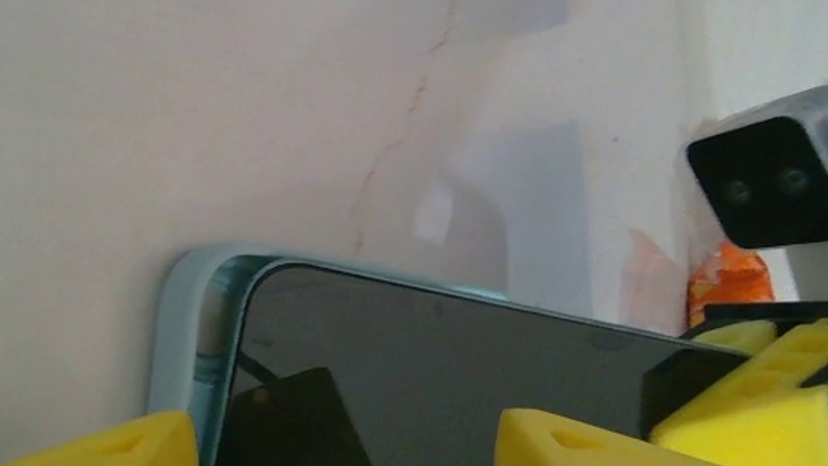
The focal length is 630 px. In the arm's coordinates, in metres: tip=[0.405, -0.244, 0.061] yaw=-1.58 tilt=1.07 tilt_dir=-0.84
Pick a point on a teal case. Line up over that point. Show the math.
Teal case: at (187, 338)
Spot straight below the gripper: (216, 425)
Error right in the picture ≈ -0.001 m
Error up in the picture ≈ 0.015 m
Picture right, in the arm's axes = (cos(yaw), sin(yaw)) = (cos(-1.58), sin(-1.58)) = (-0.009, -1.000)
Picture up, in the arm's axes = (-sin(yaw), cos(yaw)) = (1.000, -0.009)
Move = error right × picture right + error up × picture up = -0.001 × (-0.009, -1.000) + 0.015 × (1.000, -0.009) = (0.015, 0.001) m
New position = tip + move = (0.405, -0.244) + (0.015, 0.001) = (0.420, -0.243) m
Length of the move = √(0.015² + 0.001²) = 0.015 m
Lined up before the move (within 0.02 m)? 0.015 < 0.02, so yes
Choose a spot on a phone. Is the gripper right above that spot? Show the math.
Phone: at (463, 419)
Spot straight below the gripper: (216, 425)
Error right in the picture ≈ 0.053 m
Error up in the picture ≈ -0.004 m
Picture right, in the arm's axes = (cos(yaw), sin(yaw)) = (cos(-1.58), sin(-1.58)) = (-0.009, -1.000)
Picture up, in the arm's axes = (-sin(yaw), cos(yaw)) = (1.000, -0.009)
Move = error right × picture right + error up × picture up = 0.053 × (-0.009, -1.000) + (-0.004) × (1.000, -0.009) = (-0.004, -0.053) m
New position = tip + move = (0.405, -0.244) + (-0.004, -0.053) = (0.401, -0.297) m
Length of the move = √((-0.004)² + (-0.053)²) = 0.053 m
Lined up (within 0.02 m)? 0.053 ≥ 0.02, so no
